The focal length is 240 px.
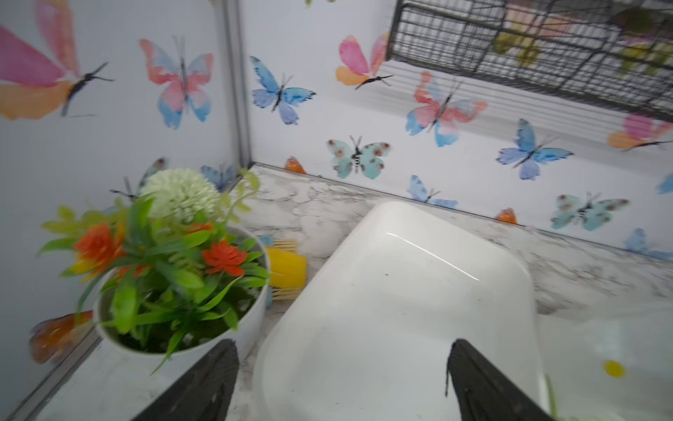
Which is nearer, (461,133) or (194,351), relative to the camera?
(194,351)

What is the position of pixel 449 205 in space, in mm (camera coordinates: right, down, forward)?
(278, -22, 596)

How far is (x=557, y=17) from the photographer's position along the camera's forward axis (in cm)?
36.5

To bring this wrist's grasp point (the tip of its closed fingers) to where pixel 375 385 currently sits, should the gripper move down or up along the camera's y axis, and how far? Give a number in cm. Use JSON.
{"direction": "down", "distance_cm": 13.3}

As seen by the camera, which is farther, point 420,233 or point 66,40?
point 420,233

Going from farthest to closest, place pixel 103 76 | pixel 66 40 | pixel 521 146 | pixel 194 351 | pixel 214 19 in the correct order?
pixel 521 146 > pixel 214 19 > pixel 103 76 > pixel 66 40 > pixel 194 351

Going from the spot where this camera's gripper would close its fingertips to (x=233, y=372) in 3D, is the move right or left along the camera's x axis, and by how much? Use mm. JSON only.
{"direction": "left", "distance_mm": 41}

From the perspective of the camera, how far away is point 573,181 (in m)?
0.52

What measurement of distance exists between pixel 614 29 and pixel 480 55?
188 millimetres

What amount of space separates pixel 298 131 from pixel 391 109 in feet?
0.69

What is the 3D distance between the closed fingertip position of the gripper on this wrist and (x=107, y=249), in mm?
151

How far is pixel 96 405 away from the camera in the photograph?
22.5 cm

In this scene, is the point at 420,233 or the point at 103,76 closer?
the point at 103,76

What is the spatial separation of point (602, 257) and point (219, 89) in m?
0.89

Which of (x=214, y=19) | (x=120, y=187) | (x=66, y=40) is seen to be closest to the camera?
(x=66, y=40)

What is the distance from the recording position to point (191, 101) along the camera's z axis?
42.9 cm

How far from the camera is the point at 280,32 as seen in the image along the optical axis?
432 millimetres

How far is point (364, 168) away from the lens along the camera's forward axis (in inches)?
22.60

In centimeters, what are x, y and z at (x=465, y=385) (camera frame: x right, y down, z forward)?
(4.4, 5.6, 8.2)

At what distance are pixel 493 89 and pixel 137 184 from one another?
63.2 centimetres

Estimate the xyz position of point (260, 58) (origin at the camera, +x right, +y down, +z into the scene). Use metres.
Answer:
(-0.155, -0.288, 0.463)

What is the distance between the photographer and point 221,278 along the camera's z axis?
0.19m

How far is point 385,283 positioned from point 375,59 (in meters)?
0.38

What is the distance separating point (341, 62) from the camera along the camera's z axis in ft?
1.48

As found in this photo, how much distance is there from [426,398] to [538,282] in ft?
1.06

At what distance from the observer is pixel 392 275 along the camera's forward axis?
385mm

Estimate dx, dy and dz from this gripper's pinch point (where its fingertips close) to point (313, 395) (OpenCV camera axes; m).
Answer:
(-0.028, 0.132, 0.158)
